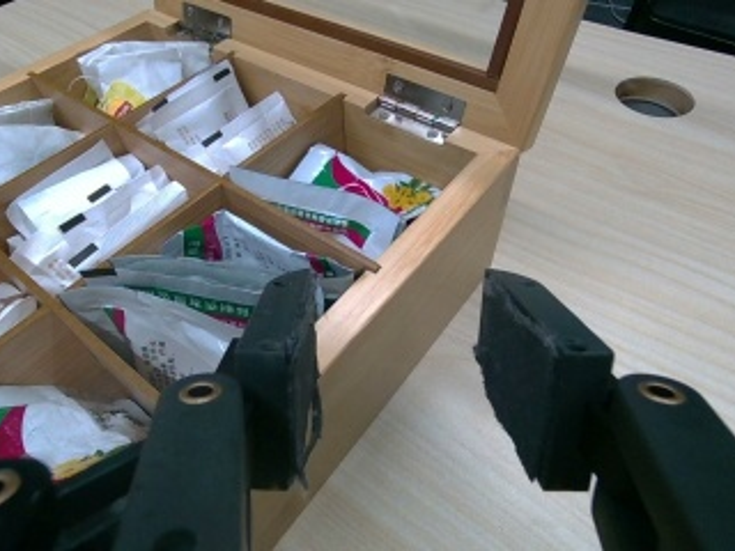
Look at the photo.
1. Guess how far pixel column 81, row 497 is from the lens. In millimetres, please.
62 millimetres.
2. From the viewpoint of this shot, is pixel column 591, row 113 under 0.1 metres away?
Nope.
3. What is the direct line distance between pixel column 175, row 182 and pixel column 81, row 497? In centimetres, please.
14.1 centimetres.
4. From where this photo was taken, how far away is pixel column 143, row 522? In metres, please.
0.049 metres.
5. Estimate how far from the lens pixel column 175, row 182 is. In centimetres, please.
18.3 centimetres.
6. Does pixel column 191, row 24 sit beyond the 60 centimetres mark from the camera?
Nope.
